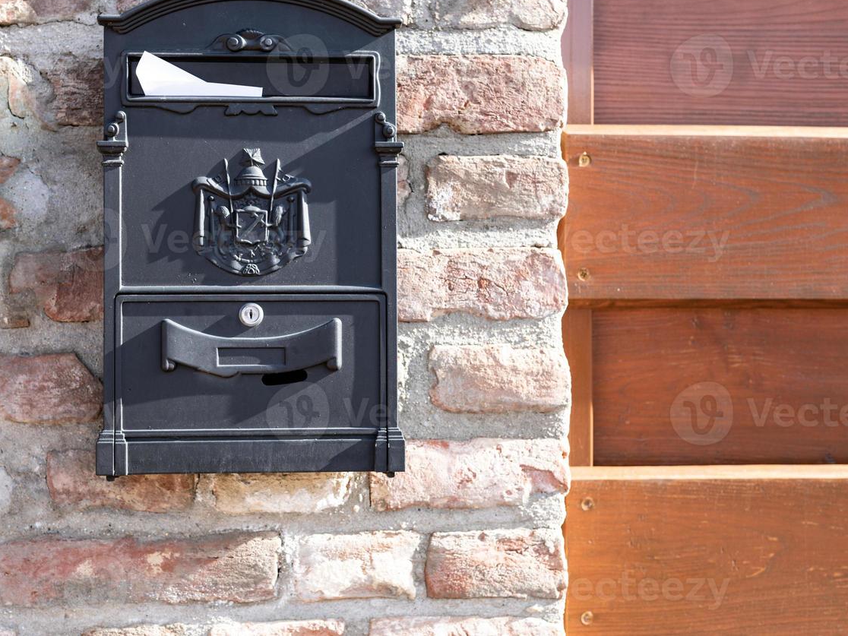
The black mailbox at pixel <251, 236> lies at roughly 92.9 cm from the camera.
